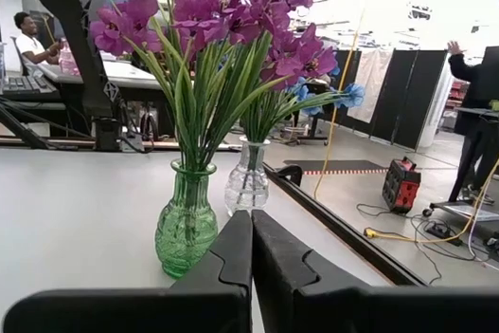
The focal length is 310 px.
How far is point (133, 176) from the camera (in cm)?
61.3
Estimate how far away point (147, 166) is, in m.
0.673
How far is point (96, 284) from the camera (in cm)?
32.8
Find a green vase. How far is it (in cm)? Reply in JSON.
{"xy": [186, 231], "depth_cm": 33.6}
